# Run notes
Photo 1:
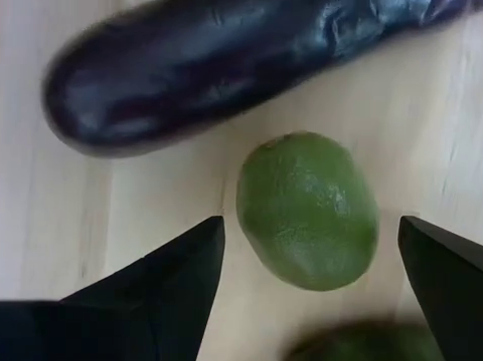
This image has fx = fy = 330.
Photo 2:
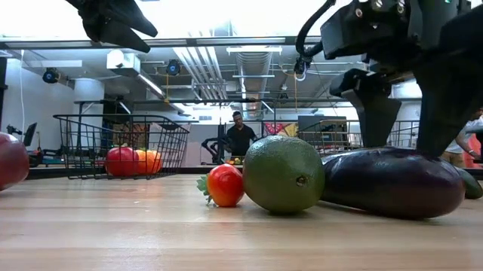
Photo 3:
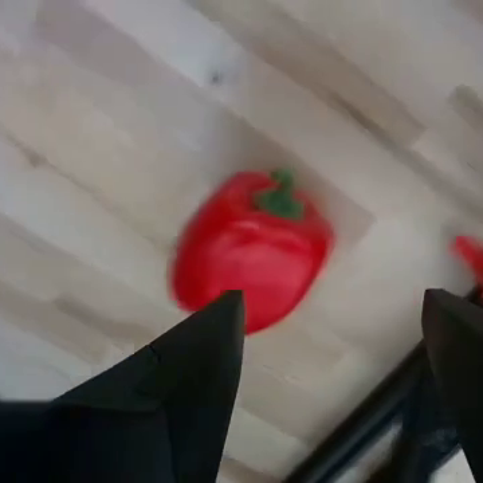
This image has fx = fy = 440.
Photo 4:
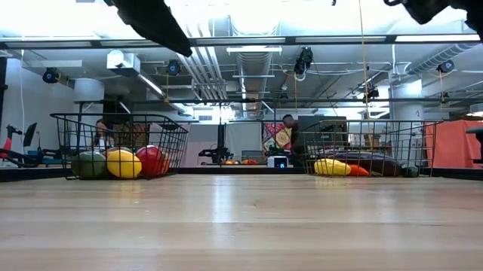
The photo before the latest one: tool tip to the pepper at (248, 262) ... 10.5 cm
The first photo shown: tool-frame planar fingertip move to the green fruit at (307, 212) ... 0.5 cm left, then 1.1 cm up
